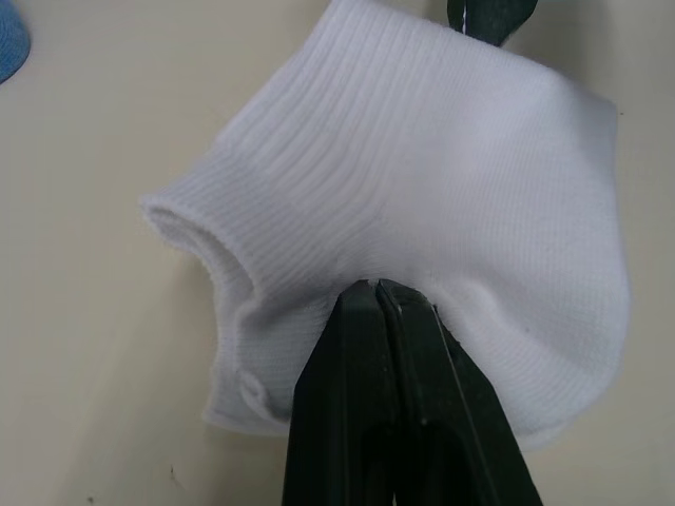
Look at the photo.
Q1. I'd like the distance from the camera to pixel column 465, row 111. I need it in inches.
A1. 4.0 in

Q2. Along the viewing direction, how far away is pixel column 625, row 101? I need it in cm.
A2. 12.7 cm

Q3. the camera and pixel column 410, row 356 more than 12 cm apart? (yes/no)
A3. no

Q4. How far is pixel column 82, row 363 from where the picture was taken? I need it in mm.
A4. 101 mm

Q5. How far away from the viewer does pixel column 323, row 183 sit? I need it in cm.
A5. 8.7 cm

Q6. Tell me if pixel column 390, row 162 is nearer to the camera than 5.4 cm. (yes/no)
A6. no

